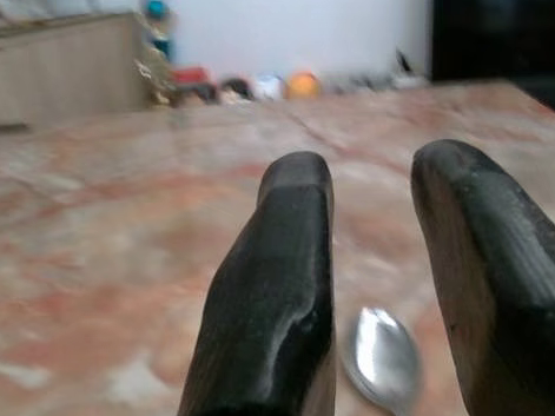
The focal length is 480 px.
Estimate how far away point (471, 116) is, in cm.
72.2
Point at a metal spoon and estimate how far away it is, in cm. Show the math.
Location: (385, 357)
Endpoints: (349, 378), (421, 377)
Size in the image = sqrt((421 - 349)**2 + (378 - 377)**2) = 72 px
Physical size ~ 4.0 cm
Distance = focal length * physical size / size in the image = 480 * 4.0 / 72 = 26.7 cm
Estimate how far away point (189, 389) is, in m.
0.07
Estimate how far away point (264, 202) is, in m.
0.08
